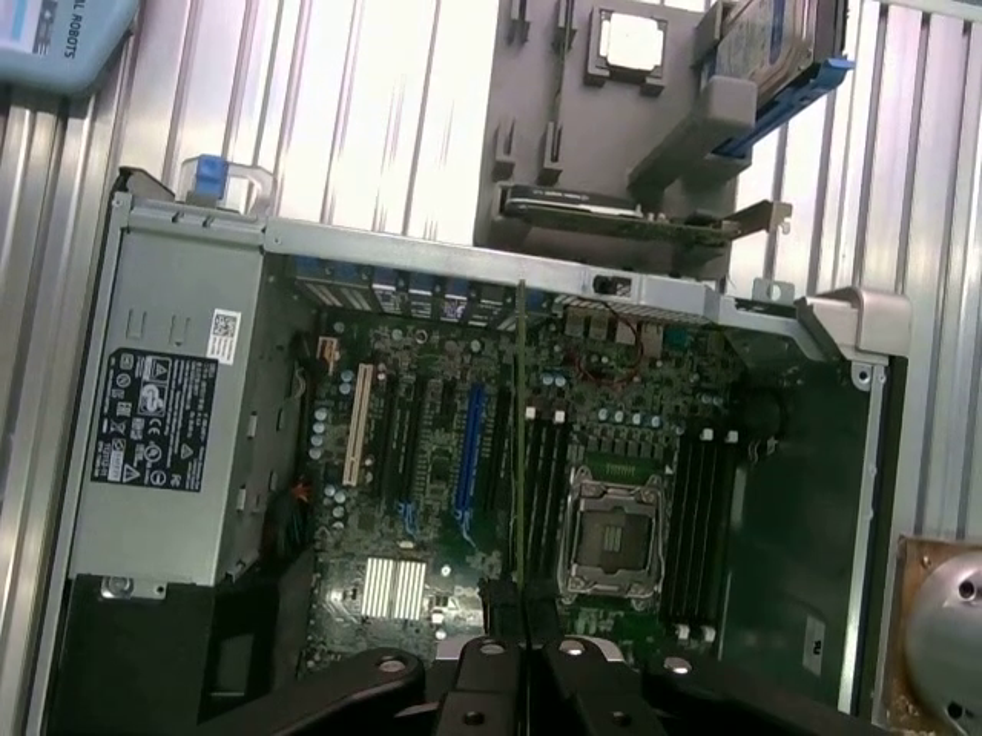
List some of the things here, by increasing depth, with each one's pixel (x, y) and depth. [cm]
- round metal part: [678, 666]; 9.9 cm
- round metal part: [571, 647]; 10.9 cm
- round metal part: [112, 588]; 28.0 cm
- hard drive: [769, 43]; 38.2 cm
- green motherboard: [427, 473]; 44.2 cm
- round metal part: [942, 643]; 46.8 cm

